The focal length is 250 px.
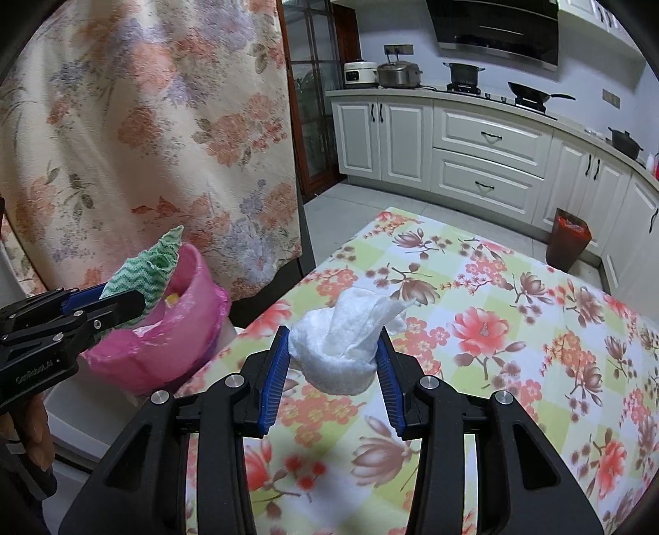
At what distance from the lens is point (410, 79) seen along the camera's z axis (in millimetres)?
1293

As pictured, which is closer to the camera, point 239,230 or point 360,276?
point 360,276

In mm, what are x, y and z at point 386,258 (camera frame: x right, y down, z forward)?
(85, -21, 383)

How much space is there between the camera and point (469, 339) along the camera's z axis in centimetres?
26.0

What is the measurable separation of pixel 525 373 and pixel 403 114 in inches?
63.39

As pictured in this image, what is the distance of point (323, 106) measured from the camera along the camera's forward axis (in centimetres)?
178.6

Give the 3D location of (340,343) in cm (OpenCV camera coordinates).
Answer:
(0.4, 3.2, 10.9)

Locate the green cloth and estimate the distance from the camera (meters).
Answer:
[153, 267], 0.132 meters

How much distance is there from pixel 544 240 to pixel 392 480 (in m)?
1.741

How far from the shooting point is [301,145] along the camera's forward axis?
5.722ft

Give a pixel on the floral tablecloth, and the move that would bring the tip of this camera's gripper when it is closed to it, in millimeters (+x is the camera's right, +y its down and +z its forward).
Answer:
(494, 329), offset (202, 35, 133)

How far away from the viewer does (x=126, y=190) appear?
1.044 feet

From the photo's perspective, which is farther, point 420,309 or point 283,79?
point 283,79

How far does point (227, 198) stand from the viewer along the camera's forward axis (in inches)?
18.80

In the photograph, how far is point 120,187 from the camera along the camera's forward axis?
1.013ft

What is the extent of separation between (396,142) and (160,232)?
156.5 centimetres

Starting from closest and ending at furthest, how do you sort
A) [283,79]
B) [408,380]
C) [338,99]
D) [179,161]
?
[408,380] → [179,161] → [283,79] → [338,99]

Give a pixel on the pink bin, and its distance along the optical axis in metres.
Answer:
(185, 329), 0.245 metres

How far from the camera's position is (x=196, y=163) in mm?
385

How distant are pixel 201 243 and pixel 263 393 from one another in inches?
17.42
